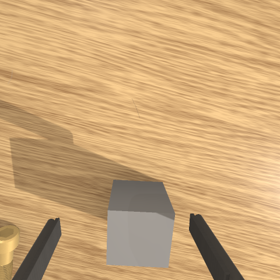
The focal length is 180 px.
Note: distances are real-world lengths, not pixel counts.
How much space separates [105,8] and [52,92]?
0.210 ft

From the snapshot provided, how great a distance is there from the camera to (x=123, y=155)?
13.4 cm

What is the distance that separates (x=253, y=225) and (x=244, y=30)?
150 mm

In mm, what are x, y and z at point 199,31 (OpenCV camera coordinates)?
(38, -70, 118)

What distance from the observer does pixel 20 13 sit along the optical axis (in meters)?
0.108

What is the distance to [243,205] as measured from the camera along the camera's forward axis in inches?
5.94

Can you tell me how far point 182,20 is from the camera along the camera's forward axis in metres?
0.116

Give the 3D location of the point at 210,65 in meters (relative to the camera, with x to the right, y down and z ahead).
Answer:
(0.047, -0.050, 0.123)

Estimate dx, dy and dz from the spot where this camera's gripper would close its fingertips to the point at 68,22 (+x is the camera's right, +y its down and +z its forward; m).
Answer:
(-0.038, -0.123, 0.013)

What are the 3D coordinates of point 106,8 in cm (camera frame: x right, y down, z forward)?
(-2.1, -8.4, 11.1)

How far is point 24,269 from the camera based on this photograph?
0.064 meters

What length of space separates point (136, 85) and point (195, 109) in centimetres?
4.5

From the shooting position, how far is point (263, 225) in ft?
0.514

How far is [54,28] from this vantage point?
0.111m

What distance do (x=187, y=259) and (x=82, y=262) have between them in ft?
0.310

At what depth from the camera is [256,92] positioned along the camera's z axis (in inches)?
5.10

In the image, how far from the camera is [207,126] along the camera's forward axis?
0.437 feet

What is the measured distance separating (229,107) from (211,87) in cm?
1.9

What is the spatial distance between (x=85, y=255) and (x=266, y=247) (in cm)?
15.8
